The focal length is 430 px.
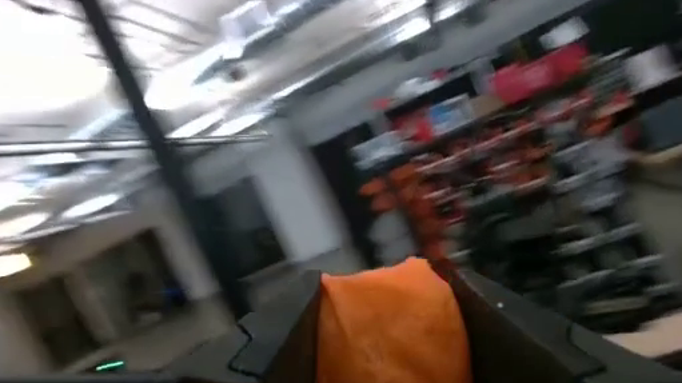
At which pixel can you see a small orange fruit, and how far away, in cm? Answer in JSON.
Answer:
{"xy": [391, 351], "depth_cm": 8.8}

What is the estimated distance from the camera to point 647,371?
0.058 meters

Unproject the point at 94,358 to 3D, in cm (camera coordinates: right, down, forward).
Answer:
(-258.0, 174.4, 440.6)

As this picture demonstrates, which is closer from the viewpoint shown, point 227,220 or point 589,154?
point 589,154

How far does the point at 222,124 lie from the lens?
15.135 ft

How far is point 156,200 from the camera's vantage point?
4.486 meters

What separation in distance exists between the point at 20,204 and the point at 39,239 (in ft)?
1.373

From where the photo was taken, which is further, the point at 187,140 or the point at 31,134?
the point at 187,140

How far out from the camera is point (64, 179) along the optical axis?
4.242 m

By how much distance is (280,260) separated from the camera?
4775 mm

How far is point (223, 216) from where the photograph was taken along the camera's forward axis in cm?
483.9

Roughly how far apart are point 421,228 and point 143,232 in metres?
3.158

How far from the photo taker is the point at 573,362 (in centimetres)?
6.0

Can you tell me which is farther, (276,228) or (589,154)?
(276,228)

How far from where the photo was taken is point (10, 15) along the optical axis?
2531mm

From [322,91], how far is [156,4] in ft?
6.302

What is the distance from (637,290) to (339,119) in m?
3.233

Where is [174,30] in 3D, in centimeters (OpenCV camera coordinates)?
(-128.9, -124.3, 339.7)
